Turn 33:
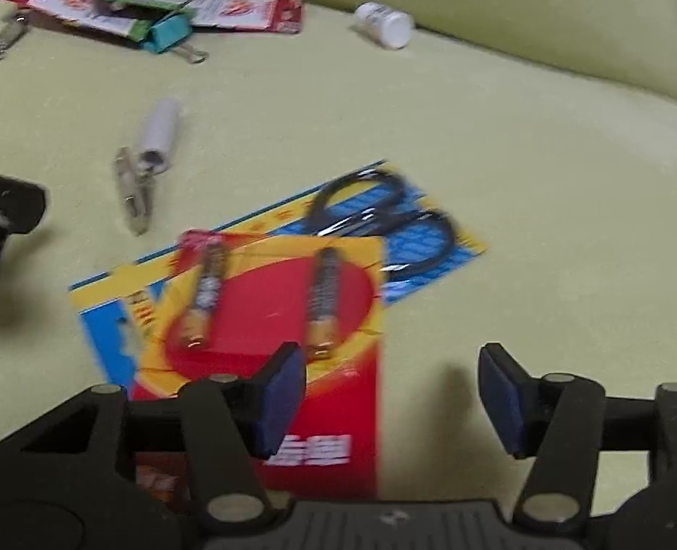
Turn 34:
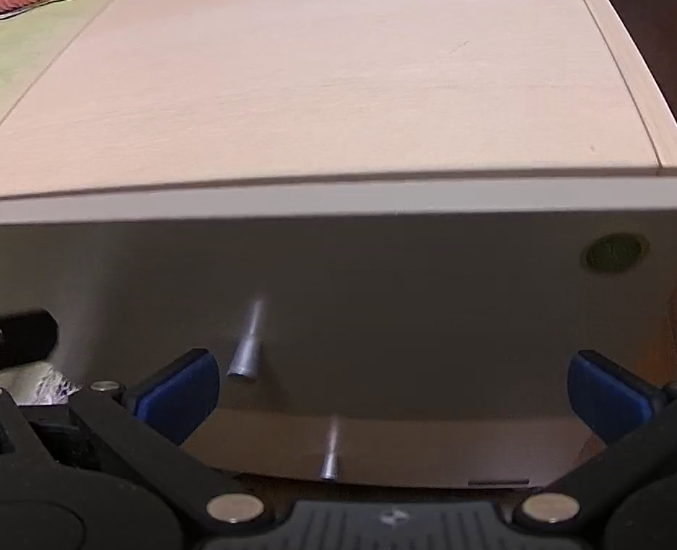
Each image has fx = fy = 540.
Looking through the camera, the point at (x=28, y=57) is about 55.7 cm away.
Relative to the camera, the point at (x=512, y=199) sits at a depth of 20.1 cm.
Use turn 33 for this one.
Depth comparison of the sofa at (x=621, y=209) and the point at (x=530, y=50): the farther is the point at (x=530, y=50).
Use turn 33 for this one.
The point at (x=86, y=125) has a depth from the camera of 24.9 cm.
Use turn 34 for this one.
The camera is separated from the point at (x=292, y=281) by 25.4 cm.
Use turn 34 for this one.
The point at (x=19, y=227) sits 25.5 cm from the camera.
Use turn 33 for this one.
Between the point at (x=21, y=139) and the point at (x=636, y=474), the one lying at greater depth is the point at (x=21, y=139).
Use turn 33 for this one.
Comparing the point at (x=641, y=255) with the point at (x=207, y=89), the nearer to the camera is the point at (x=641, y=255).
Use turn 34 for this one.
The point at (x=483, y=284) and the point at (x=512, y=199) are 5.0 cm apart.
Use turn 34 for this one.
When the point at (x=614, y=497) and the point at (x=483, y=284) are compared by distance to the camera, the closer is the point at (x=614, y=497).
